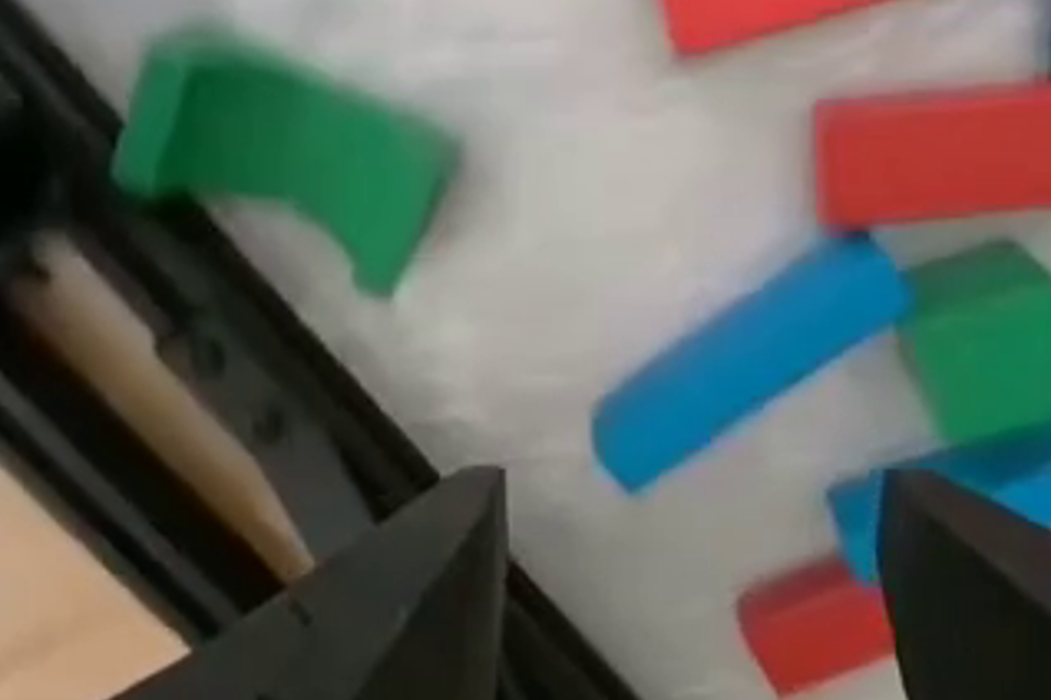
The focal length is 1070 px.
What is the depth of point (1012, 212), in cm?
23.3
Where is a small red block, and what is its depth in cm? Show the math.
Pixel: (811, 615)
Opposite edges: (795, 573), (835, 674)
Size in the image = sqrt((835 - 795)**2 + (674 - 573)**2) = 109 px
Actual size ~ 2.6 cm
Depth = focal length * actual size / size in the image = 1070 * 2.6 / 109 = 25.5 cm
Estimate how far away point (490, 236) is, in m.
0.240
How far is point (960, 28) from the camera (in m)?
0.220
